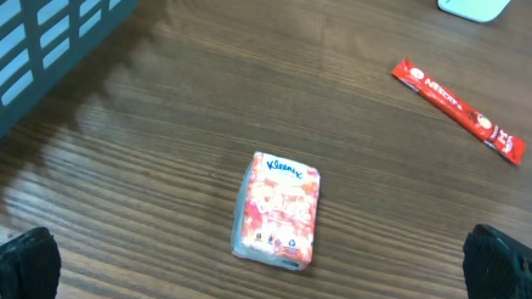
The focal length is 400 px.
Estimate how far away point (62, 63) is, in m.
0.29
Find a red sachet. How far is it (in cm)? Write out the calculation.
Position in the image: (507, 144)
Edges: (397, 66), (522, 155)
Apparent size = sqrt((522 - 397)**2 + (155 - 66)**2) = 153 px
Real size ~ 15.4 cm
Depth = focal length * real size / apparent size = 400 * 15.4 / 153 = 40.3 cm
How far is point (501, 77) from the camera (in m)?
0.48
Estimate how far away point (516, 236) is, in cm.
35.3
